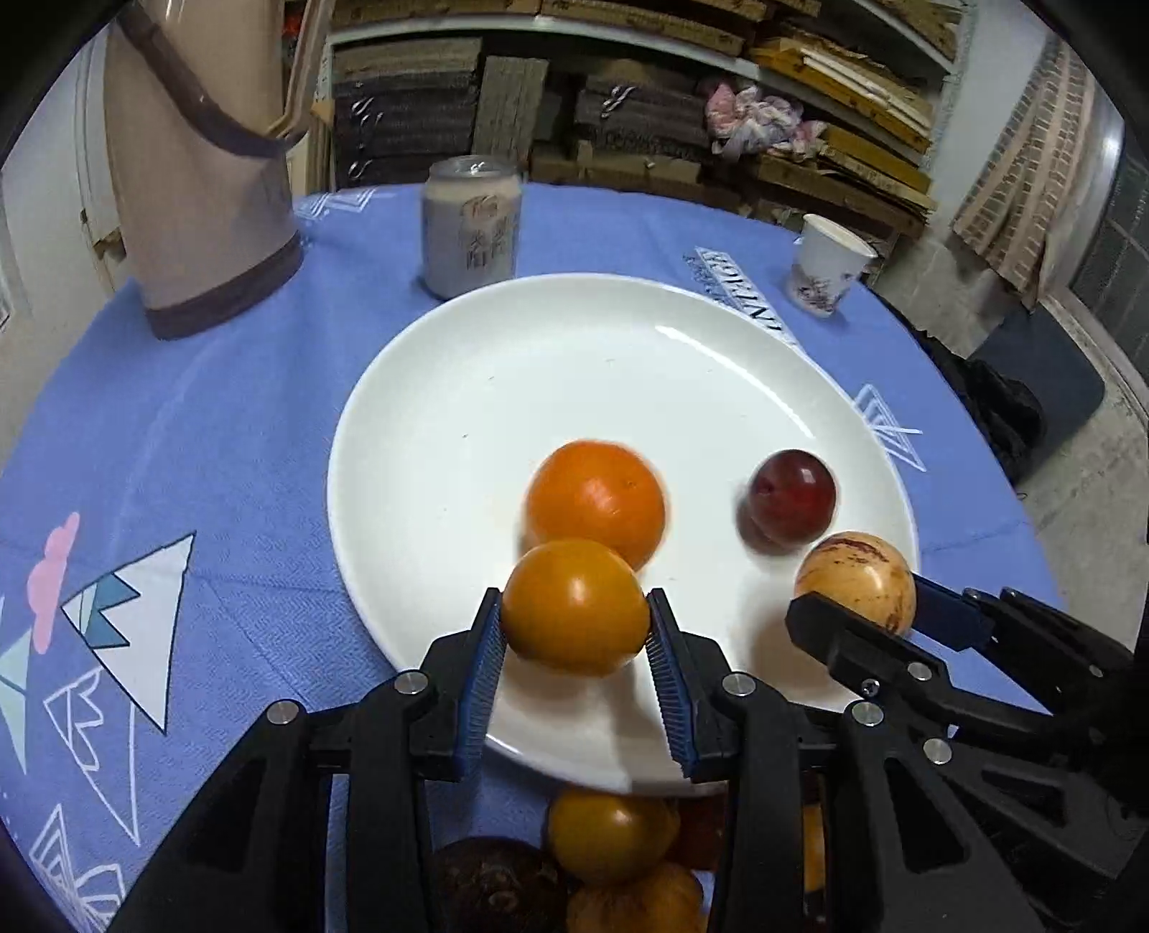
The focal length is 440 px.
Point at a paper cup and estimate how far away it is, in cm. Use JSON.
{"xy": [831, 257], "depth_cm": 29.8}
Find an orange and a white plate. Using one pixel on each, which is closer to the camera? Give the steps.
Orange: at (596, 490), depth: about 13.1 cm
White plate: at (520, 367), depth: about 21.9 cm
Depths: 13.1 < 21.9
Closer to the camera: orange
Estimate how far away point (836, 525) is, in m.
0.19
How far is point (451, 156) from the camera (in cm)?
91.8
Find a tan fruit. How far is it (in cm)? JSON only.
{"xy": [855, 568], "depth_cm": 11.3}
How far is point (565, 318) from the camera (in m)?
0.23
